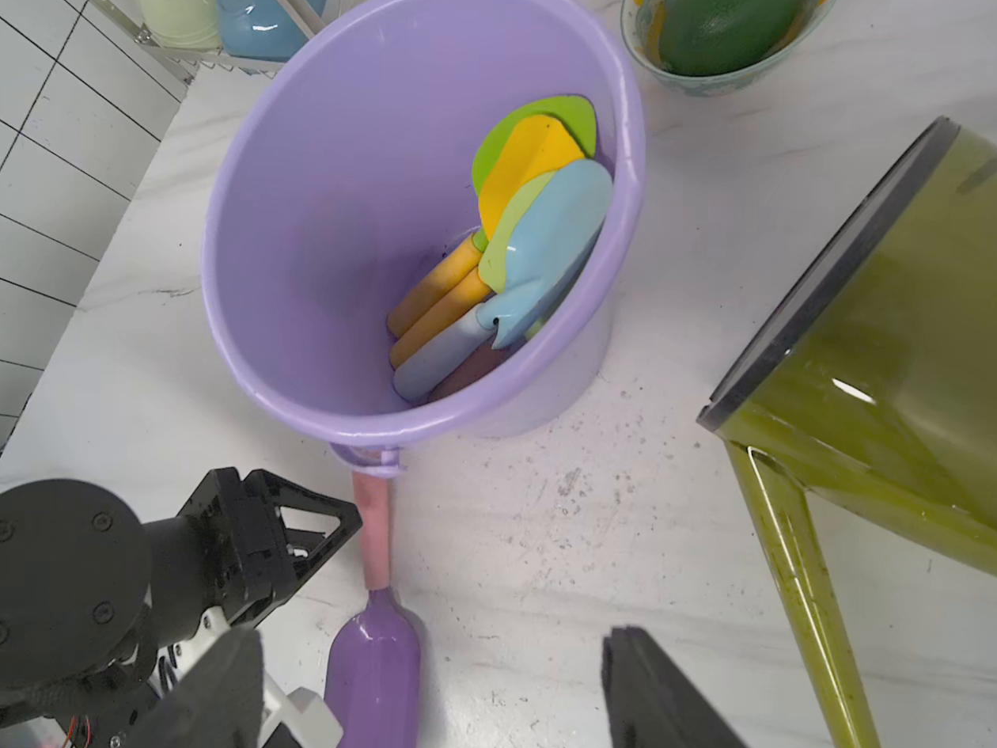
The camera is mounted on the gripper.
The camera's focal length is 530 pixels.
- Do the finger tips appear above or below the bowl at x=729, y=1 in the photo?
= below
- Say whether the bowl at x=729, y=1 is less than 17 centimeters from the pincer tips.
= no
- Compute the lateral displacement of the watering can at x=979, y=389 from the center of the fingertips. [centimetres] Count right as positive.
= 21
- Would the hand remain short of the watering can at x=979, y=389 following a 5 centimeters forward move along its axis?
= yes
